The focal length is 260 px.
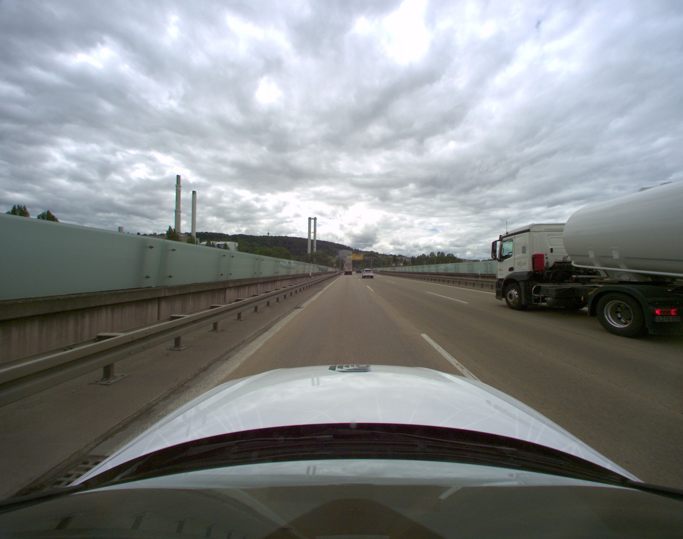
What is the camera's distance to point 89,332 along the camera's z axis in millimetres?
4027

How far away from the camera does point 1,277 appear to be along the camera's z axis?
9.82 ft

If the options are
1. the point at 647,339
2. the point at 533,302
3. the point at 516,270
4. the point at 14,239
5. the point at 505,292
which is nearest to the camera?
the point at 14,239

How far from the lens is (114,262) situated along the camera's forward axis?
14.6ft

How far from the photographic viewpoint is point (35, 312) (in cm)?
322

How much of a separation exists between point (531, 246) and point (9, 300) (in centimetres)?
1173

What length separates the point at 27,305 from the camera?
312 cm

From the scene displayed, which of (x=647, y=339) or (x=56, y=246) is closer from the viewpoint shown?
(x=56, y=246)

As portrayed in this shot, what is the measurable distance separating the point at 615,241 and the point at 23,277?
10824mm

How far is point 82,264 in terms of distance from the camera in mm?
3895

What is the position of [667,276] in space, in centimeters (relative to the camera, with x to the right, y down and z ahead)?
(700, 18, 556)

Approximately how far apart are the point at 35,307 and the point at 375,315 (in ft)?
24.1

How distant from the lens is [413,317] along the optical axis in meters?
8.15

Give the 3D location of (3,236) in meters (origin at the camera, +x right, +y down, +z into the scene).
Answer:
(-3.95, -0.35, 2.94)

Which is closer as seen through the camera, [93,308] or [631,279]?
[93,308]

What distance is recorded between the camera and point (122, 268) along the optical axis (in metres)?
4.54

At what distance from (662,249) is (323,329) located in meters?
7.42

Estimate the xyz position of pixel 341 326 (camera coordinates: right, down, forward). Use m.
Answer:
(-0.13, 1.55, 6.83)

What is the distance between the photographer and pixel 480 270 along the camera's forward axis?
70.2 feet

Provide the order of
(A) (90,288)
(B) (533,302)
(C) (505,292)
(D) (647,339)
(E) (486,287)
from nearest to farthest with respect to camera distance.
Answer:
(A) (90,288) → (D) (647,339) → (B) (533,302) → (C) (505,292) → (E) (486,287)

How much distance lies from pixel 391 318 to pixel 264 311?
4.39 m

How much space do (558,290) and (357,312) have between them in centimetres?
619

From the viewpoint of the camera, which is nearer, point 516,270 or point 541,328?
point 541,328
